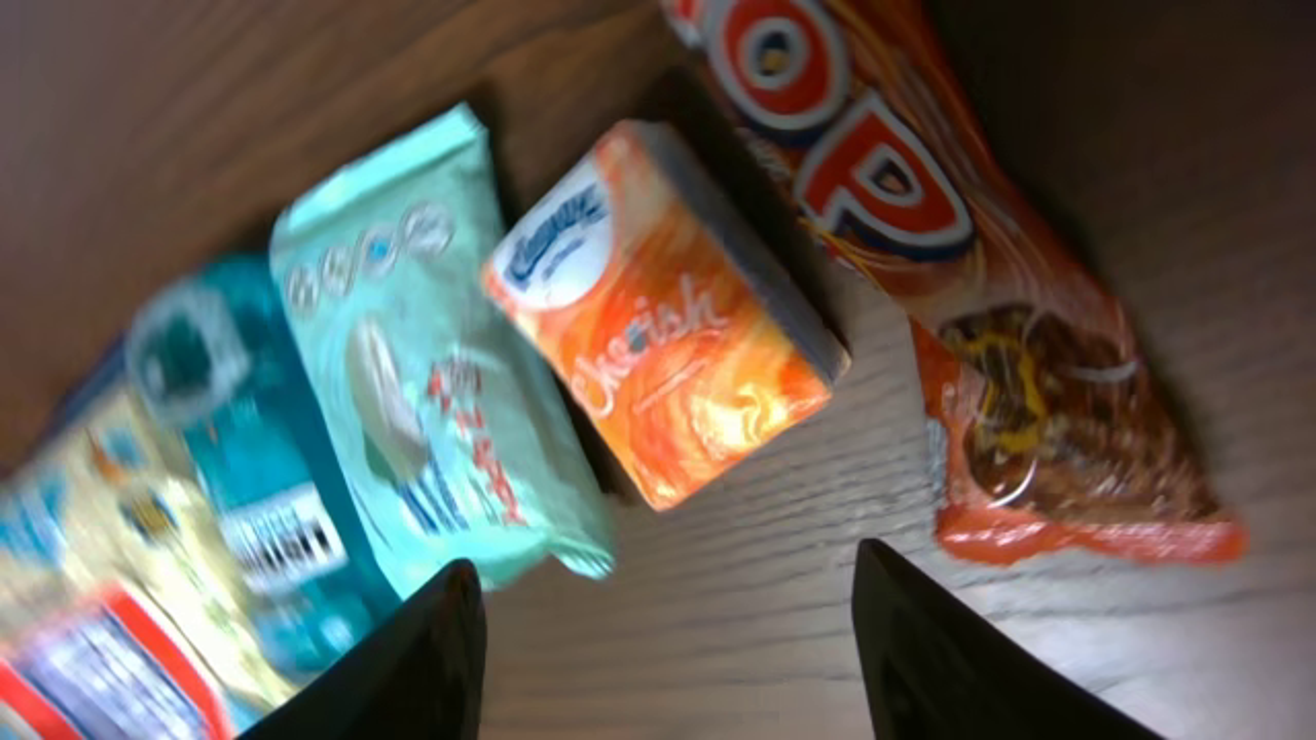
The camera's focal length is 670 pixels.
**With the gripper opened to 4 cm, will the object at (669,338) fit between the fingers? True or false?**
False.

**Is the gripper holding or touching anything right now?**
No, the gripper's fingers are open with nothing between them.

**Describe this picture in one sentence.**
Several brightly coloured packaged items, including a small orange one and a light teal packet, lie on a dark wood-grain surface in front of two dark gripper fingers.

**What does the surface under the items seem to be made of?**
Wood, or something wood-look

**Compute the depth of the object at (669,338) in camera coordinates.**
13.7 cm.

